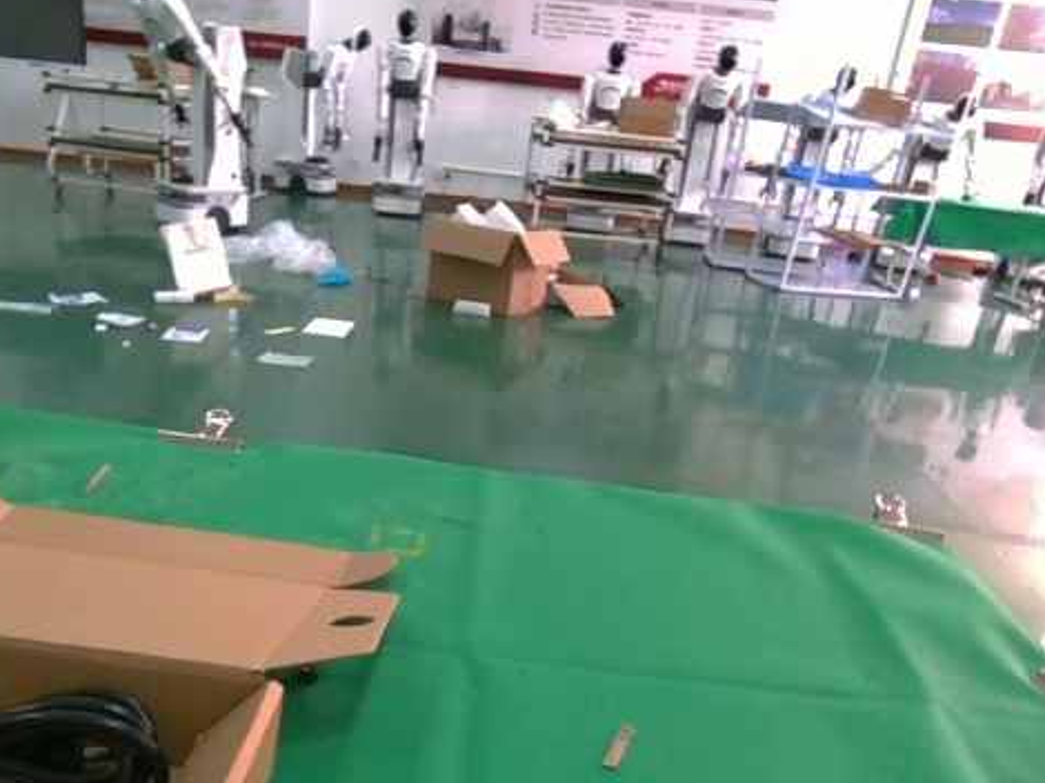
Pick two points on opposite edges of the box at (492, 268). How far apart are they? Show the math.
True size ≈ 57.1 cm
Endpoints: (430, 261), (550, 275)
Size in the image = √((550 − 430)² + (275 − 261)²) = 121 px
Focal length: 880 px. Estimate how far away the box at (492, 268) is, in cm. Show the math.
Distance = focal length × true size ÷ size in the image = 880 × 57.1 ÷ 121 = 415.3 cm
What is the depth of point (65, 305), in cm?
349.9
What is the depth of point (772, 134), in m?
5.303
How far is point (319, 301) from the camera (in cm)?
393.1
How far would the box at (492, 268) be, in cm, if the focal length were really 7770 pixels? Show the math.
Distance = focal length × true size ÷ size in the image = 7770 × 57.1 ÷ 121 = 3666.7 cm
